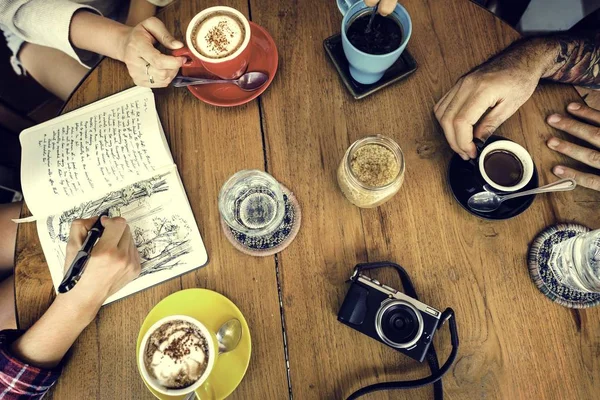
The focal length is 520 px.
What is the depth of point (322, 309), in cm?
64.0
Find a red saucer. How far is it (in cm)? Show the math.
Pixel: (256, 63)
Opposite edges: (202, 100), (275, 46)
Size in the image = √((275 - 202)² + (100 - 46)²) = 91 px
True size ≈ 12.3 cm
Depth = focal length × true size / size in the image = 520 × 12.3 / 91 = 70.3 cm
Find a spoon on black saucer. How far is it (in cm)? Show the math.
Pixel: (497, 200)
Opposite edges: (467, 204), (576, 183)
Size in the image = √((576 - 467)² + (204 - 183)²) = 111 px
True size ≈ 13.8 cm
Depth = focal length × true size / size in the image = 520 × 13.8 / 111 = 64.6 cm
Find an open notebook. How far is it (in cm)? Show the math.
Pixel: (112, 181)
Opposite edges: (50, 121), (190, 269)
Size in the image = √((190 - 50)² + (269 - 121)²) = 204 px
True size ≈ 26.5 cm
Depth = focal length × true size / size in the image = 520 × 26.5 / 204 = 67.5 cm
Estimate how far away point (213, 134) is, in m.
0.70
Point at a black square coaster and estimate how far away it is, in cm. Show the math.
Pixel: (360, 88)
Opposite edges: (329, 57), (405, 77)
Size in the image = √((405 - 329)² + (77 - 57)²) = 79 px
True size ≈ 10.5 cm
Depth = focal length × true size / size in the image = 520 × 10.5 / 79 = 69.1 cm
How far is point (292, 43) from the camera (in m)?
0.73
